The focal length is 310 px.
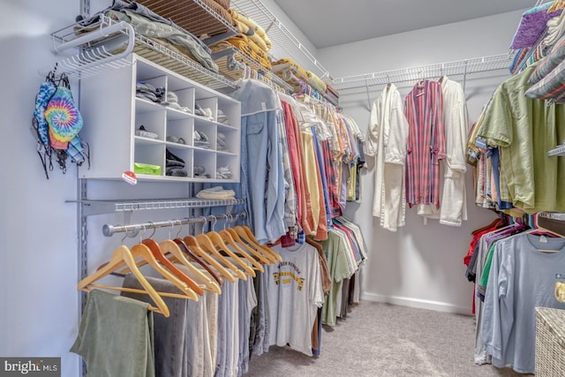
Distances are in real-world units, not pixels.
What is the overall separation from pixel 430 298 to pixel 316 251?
1.71 meters

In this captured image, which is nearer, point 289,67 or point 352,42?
point 289,67

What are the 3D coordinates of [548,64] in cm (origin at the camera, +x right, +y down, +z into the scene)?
(97, -45, 114)

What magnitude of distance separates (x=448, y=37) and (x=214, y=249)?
309 cm

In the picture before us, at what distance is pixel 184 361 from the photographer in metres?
1.12

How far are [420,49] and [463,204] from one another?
1621mm

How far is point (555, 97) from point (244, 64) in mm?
1500

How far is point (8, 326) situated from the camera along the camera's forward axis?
108 centimetres

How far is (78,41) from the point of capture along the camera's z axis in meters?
1.14

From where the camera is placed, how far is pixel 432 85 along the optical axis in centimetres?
288

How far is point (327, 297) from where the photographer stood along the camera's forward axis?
2.61 m

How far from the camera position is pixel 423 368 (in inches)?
80.5

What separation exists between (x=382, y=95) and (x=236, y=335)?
2.57 m

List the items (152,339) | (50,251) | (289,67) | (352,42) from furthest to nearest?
(352,42)
(289,67)
(50,251)
(152,339)

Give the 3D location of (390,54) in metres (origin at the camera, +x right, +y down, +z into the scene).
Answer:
(1.14, -1.41, 3.29)

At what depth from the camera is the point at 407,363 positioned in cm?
210

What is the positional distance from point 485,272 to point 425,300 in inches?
49.4

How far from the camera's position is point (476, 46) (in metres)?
2.98

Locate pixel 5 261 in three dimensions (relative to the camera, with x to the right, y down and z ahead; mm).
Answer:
(-948, 251, 1072)

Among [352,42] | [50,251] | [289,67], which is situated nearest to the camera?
[50,251]

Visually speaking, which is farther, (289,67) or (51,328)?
(289,67)

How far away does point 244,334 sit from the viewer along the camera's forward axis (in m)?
1.51

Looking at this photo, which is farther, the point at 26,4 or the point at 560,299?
the point at 560,299
